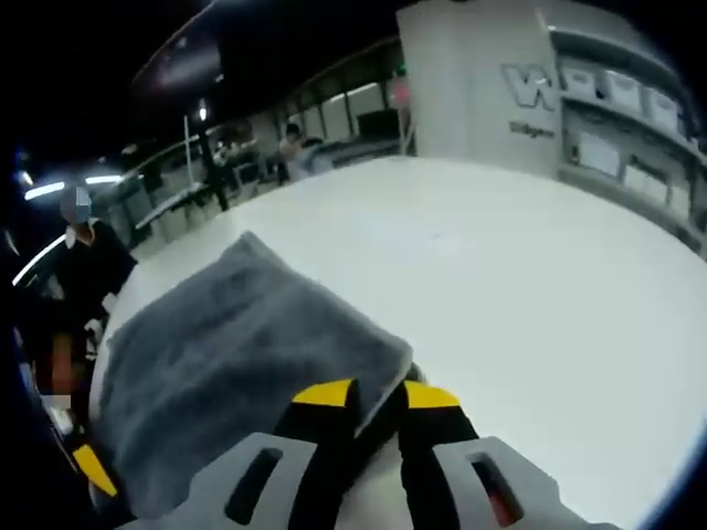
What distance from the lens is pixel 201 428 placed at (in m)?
0.104

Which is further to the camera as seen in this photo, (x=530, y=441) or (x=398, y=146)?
(x=398, y=146)

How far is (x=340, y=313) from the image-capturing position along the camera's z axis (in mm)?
180

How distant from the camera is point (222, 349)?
0.557ft

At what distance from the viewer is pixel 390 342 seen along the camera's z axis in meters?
0.140

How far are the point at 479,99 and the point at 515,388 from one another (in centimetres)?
290.7

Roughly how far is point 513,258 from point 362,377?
0.221m

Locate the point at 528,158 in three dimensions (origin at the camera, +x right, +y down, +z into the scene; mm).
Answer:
(1703, -1237, 1825)

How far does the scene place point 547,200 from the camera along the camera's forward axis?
0.386m

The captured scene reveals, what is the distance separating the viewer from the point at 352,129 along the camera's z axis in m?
3.983

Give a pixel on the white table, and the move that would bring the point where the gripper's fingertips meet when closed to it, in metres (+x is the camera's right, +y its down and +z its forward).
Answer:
(519, 298), offset (0.131, -0.033, 0.059)

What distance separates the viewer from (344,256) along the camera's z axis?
29.5 centimetres

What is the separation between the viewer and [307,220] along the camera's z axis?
434 mm

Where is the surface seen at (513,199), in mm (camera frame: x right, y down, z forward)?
(297, -155, 395)

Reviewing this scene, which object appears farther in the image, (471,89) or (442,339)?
(471,89)

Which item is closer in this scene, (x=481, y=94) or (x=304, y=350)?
(x=304, y=350)

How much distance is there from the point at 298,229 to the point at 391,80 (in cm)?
401.6

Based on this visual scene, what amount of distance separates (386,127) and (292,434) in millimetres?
3624
